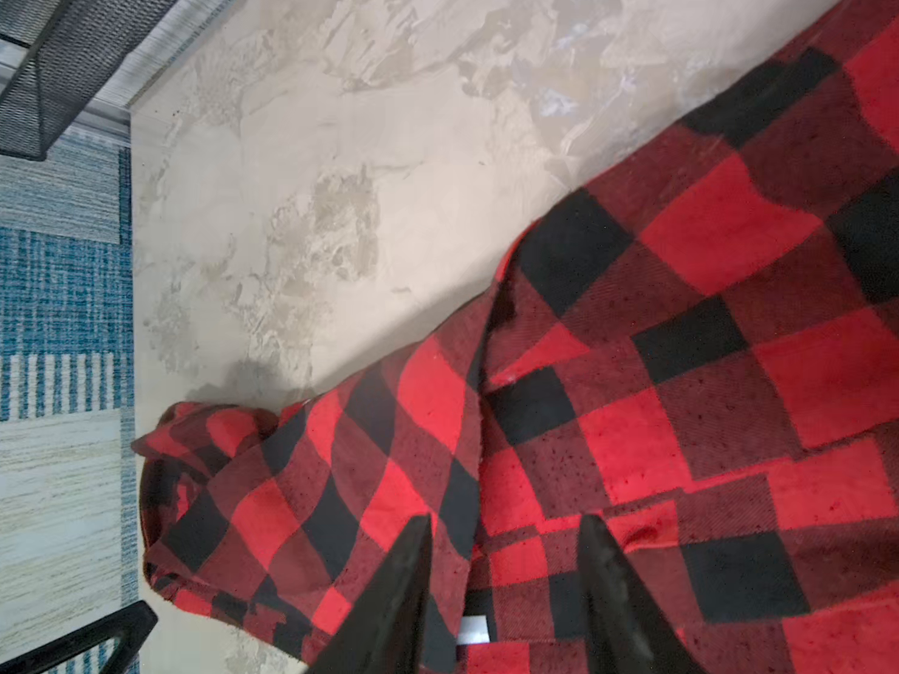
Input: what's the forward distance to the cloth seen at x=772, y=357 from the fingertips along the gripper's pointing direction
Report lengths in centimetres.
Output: 6.7 centimeters
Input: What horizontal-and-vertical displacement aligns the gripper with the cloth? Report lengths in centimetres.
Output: Right: 10.2 centimeters, then up: 0.4 centimeters
